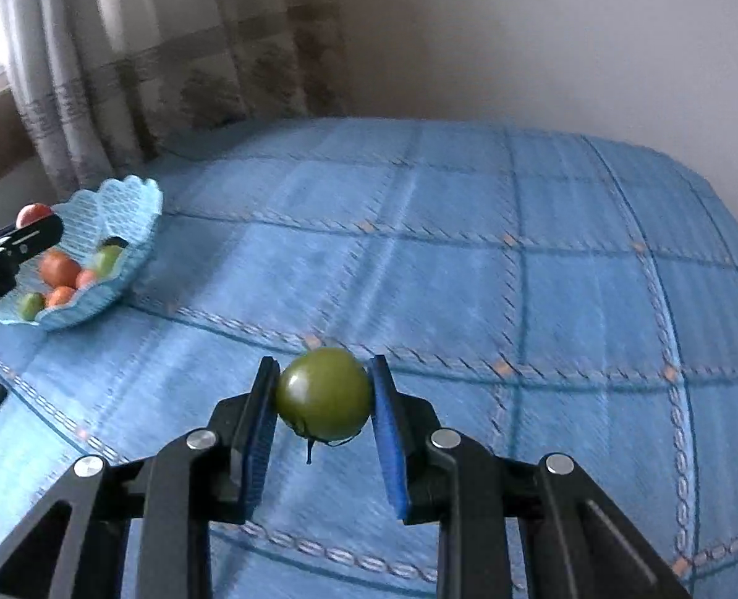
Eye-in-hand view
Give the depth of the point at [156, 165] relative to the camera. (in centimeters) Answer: About 45.3 centimeters
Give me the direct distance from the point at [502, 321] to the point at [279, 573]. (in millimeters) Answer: About 207 millimeters
